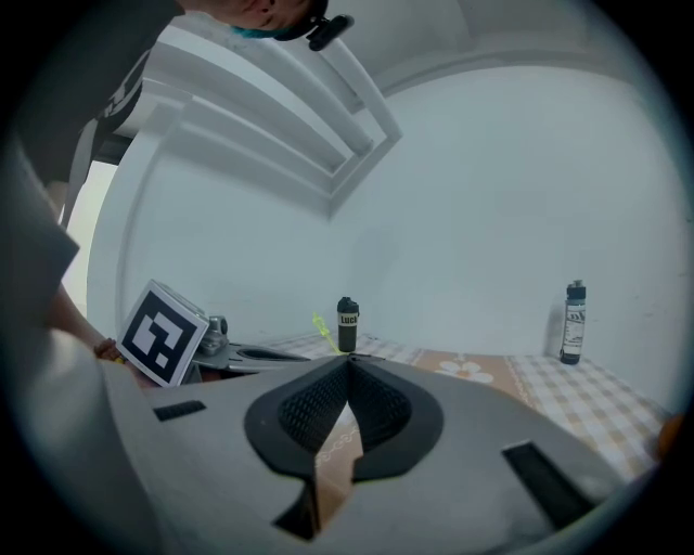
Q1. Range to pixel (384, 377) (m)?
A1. 0.070 metres

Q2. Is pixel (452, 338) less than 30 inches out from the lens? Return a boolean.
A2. true

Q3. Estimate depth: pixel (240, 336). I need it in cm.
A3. 57.4 centimetres

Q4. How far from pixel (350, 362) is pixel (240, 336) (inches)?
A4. 26.7 inches

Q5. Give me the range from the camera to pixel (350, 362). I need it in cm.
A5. 9.7 centimetres

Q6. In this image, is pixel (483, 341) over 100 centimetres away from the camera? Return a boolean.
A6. false

